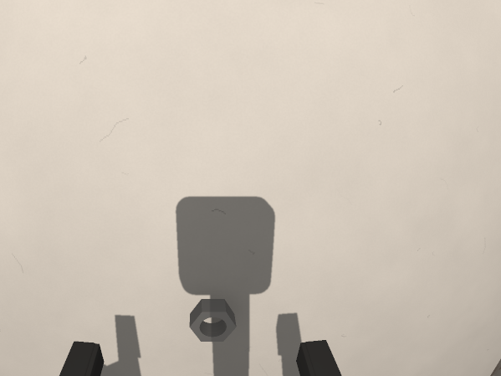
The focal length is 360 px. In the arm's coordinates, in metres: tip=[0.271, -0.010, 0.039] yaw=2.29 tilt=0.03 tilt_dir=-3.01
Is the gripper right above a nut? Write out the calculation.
Nut: pixel (212, 328)
Spot straight below the gripper: (197, 268)
Gap right in the image ≈ 0.007 m
Gap up in the image ≈ -0.033 m
Image right, in the arm's axes = (cos(yaw), sin(yaw)) = (cos(2.29), sin(2.29)) = (-0.659, 0.752)
Image up, in the arm's axes = (-sin(yaw), cos(yaw)) = (-0.752, -0.659)
Move = gap right × image right + gap up × image up = 0.007 × (-0.659, 0.752) + (-0.033) × (-0.752, -0.659) = (0.020, 0.027) m
Goal = tip + move = (0.271, -0.010) + (0.020, 0.027) = (0.291, 0.017) m
Length of the move = √(0.020² + 0.027²) = 0.034 m
Lined up (within 0.02 m)? 0.034 ≥ 0.02, so no
